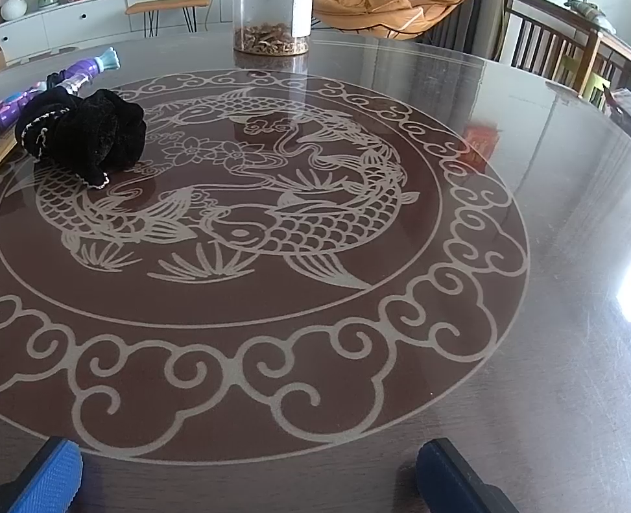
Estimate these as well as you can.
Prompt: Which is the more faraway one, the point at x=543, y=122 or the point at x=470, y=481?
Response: the point at x=543, y=122

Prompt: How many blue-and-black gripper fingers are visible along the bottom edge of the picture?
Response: Two gripper fingers.

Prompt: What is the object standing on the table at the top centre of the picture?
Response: It is a clear container partly filled with small brown pieces.

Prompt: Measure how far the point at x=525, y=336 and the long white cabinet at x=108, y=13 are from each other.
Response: 301.1 centimetres

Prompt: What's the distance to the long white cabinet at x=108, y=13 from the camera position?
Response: 213.2 centimetres

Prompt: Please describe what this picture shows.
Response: The picture shows a glossy table with a round decorative panel of fish, flowers and scrolls, on which rest a black fabric item, a purple object and a clear container, with furniture in the background.

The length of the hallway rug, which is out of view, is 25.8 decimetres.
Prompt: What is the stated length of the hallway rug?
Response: 25.8 decimetres.

